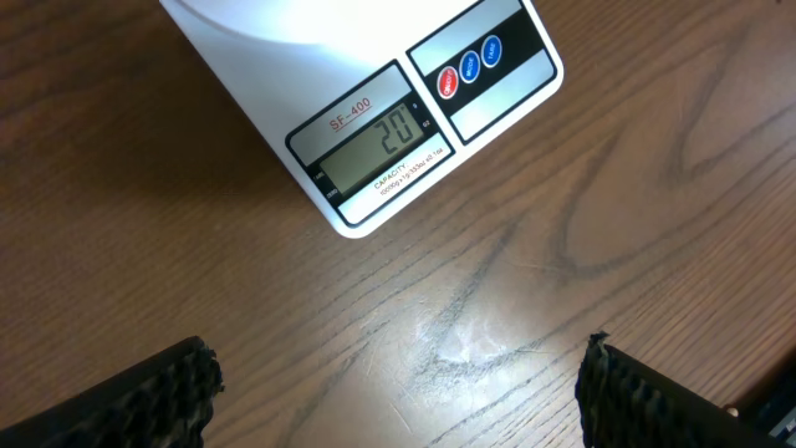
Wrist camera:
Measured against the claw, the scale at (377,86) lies left.
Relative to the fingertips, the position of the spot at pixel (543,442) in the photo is lower.
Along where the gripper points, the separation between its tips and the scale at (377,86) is 13.3 cm.
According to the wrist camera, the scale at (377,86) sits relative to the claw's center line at 4.6 cm up.
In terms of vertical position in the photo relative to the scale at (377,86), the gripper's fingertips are further down.
